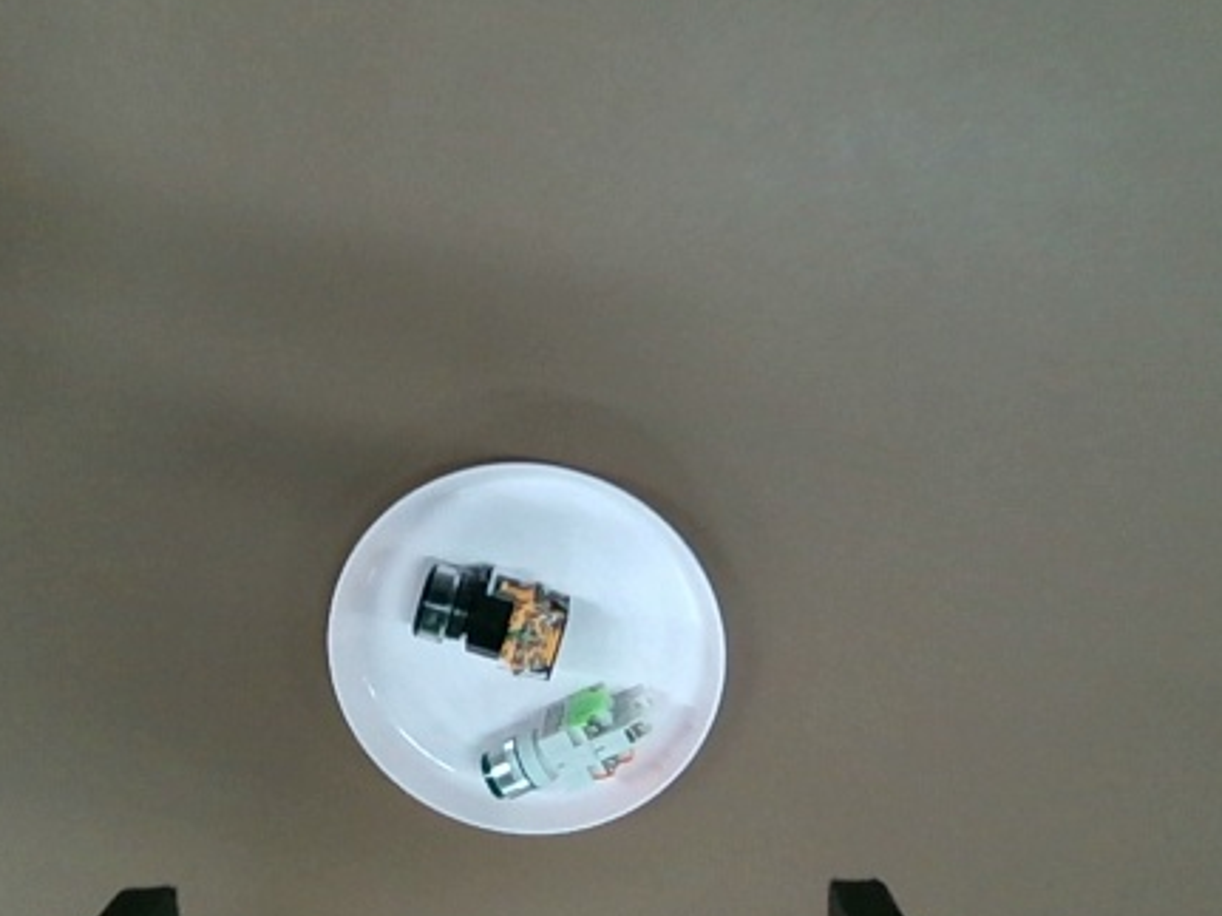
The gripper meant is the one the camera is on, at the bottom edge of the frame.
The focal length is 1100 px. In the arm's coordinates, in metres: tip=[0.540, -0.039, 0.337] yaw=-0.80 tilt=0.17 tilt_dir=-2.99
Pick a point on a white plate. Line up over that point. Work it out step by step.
White plate: pixel (429, 704)
Spot straight below the gripper: (619, 446)
Offset right in the image ≈ -0.091 m
Offset up in the image ≈ -0.126 m
Image right, in the arm's axes = (cos(yaw), sin(yaw)) = (cos(-0.80), sin(-0.80)) = (0.697, -0.717)
Image up, in the arm's axes = (-sin(yaw), cos(yaw)) = (0.717, 0.697)
Move = offset right × image right + offset up × image up = -0.091 × (0.697, -0.717) + (-0.126) × (0.717, 0.697) = (-0.154, -0.023) m
Goal = tip + move = (0.540, -0.039) + (-0.154, -0.023) = (0.386, -0.062) m
Distance to move = √((-0.154)² + (-0.023)²) = 0.156 m
Already lined up (within 0.02 m)? 0.156 ≥ 0.02, so no
